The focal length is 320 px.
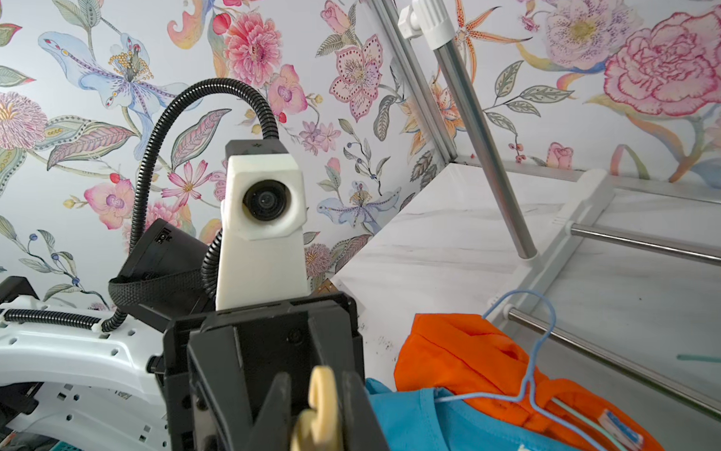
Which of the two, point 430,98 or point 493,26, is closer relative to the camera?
point 493,26

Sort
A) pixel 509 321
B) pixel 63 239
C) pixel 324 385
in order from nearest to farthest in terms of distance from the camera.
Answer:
pixel 324 385 → pixel 509 321 → pixel 63 239

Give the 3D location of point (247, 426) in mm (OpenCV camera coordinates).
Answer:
(-39, 63, 106)

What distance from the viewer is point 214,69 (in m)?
0.592

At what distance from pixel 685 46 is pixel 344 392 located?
582mm

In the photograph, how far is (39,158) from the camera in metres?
0.486

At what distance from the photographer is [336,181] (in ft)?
2.609

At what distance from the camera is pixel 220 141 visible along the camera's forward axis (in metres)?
0.633

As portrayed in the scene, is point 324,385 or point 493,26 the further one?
point 493,26

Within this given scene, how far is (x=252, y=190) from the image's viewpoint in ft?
0.435

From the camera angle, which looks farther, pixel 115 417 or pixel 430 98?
pixel 430 98

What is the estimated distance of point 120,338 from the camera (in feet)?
0.862

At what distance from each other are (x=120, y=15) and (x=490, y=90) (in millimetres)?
711

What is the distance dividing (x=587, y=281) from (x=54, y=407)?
64.8cm

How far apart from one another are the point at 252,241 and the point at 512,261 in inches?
20.31

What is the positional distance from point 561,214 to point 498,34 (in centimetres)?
31.0

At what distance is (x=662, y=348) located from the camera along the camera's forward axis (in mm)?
403

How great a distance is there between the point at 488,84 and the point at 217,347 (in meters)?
0.706

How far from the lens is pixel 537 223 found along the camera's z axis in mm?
598

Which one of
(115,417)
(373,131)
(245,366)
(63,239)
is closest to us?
(245,366)

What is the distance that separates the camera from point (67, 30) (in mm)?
463

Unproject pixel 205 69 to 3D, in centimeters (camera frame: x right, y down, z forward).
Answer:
(-30.9, -28.8, 58.4)

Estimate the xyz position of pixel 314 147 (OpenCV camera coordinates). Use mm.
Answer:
(-113, -173, 740)
